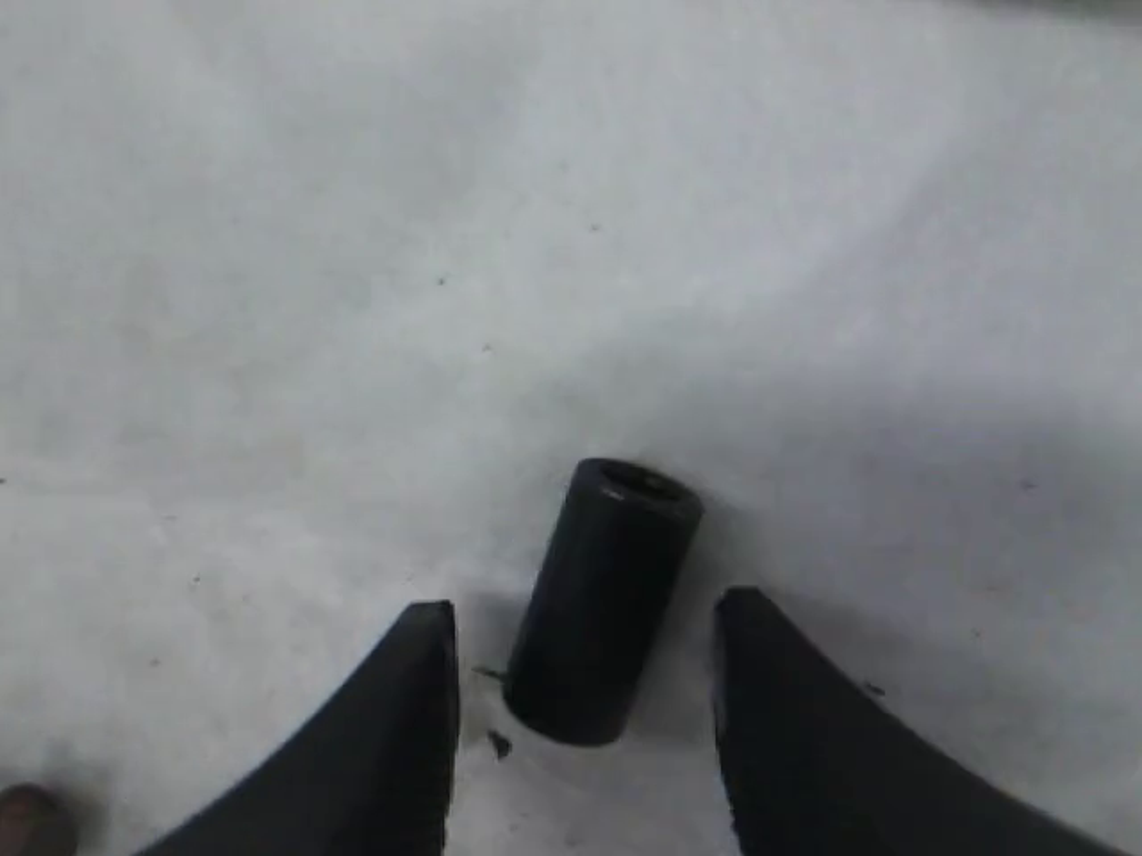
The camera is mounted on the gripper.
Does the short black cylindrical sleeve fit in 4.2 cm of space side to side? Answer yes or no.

yes

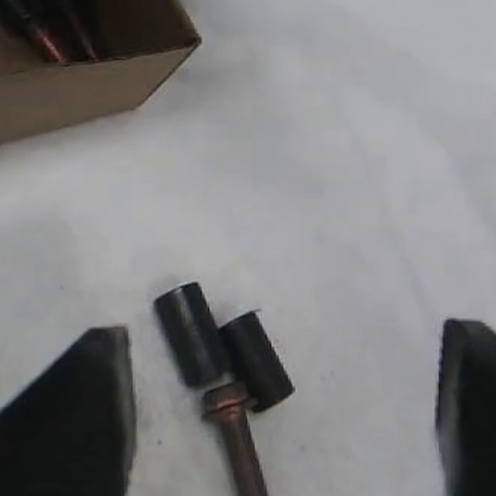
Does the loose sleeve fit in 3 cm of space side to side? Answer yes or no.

yes

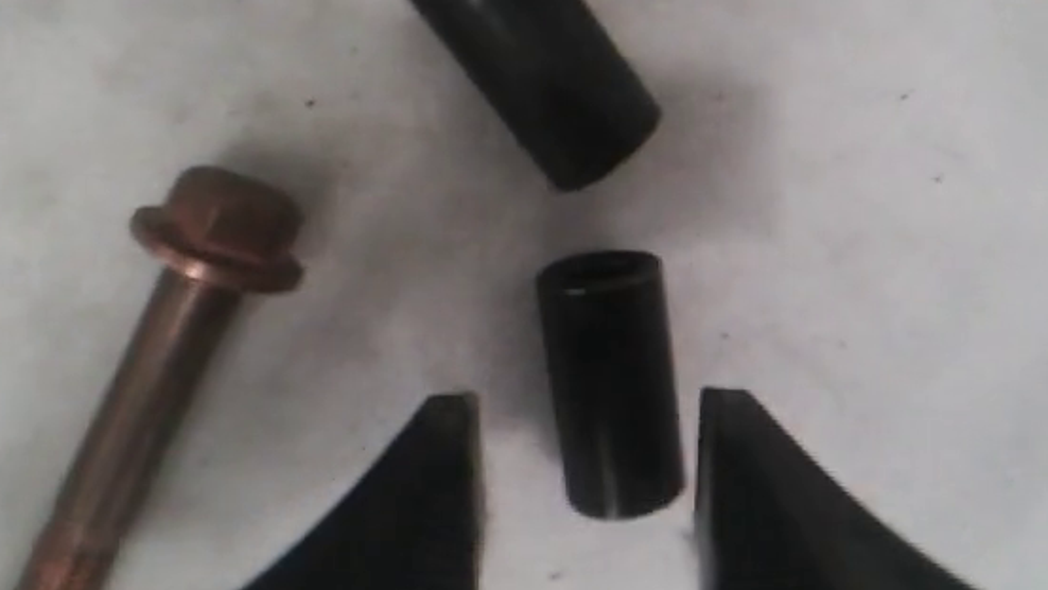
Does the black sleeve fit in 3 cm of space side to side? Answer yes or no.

yes

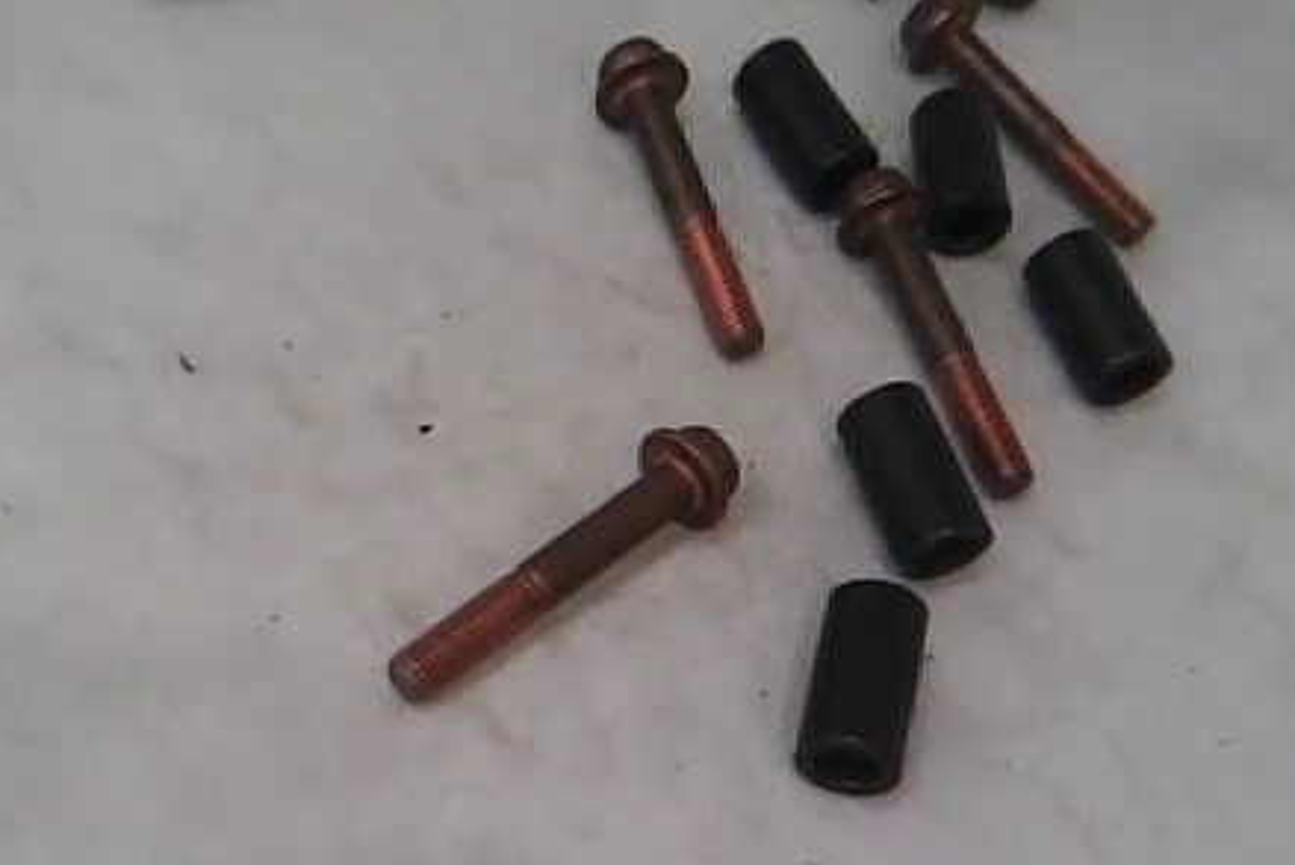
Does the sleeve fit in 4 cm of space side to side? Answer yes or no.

yes

